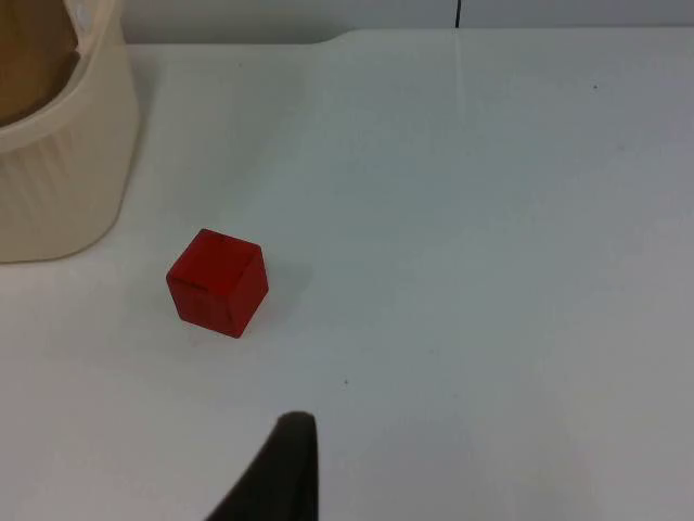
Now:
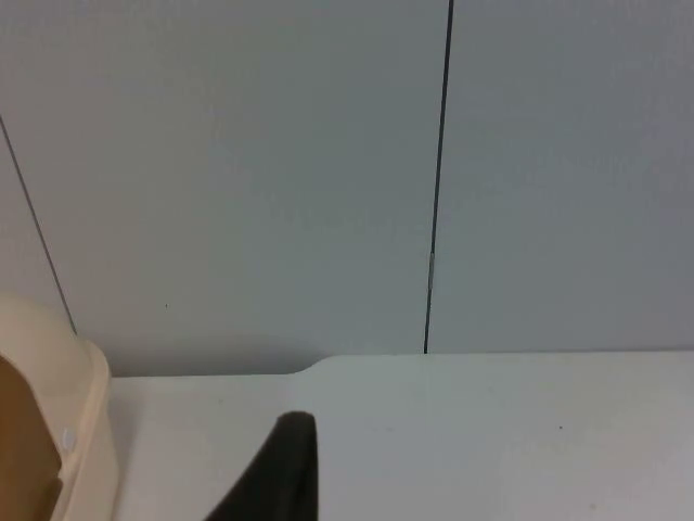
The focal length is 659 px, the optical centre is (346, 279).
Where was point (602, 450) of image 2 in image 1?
[637, 106]
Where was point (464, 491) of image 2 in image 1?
[490, 136]
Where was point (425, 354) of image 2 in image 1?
[457, 28]
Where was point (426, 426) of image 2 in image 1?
[454, 87]
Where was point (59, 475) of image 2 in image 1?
[76, 49]
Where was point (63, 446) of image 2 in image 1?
[78, 22]
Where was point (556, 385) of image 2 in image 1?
[595, 56]
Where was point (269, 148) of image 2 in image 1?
out of view
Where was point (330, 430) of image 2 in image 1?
[353, 89]
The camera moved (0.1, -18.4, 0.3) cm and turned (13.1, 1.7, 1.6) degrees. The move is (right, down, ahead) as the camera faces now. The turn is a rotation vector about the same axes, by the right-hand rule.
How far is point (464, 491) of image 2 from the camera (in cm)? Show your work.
In image 1: (490, 136)
Lens distortion: small
Corrected for the turn = (490, 136) rotated by (-13.1, -1.7, -1.6) degrees = (465, 286)
Parallax in y = 286 - 491 = -205 px
Pixels from centre = 286 - 279 = 7 px
Depth = (focal length × move down - pixels from centre × move ahead) / parallax = (659 × (-18.4) - 7 × 0.3) / (-205) = (-12125.6 - 2.1) / (-205) = -12127.7 / (-205) = 59.2 cm
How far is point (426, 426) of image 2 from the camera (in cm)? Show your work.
In image 1: (454, 87)
Lens distortion: small
Corrected for the turn = (454, 87) rotated by (-13.1, -1.7, -1.6) degrees = (427, 241)
Parallax in y = 241 - 426 = -185 px
Pixels from centre = 241 - 279 = -38 px
Depth = (focal length × move down - pixels from centre × move ahead) / parallax = (659 × (-18.4) - (-38) × 0.3) / (-185) = (-12125.6 - (-11.4)) / (-185) = -12114.2 / (-185) = 65.5 cm
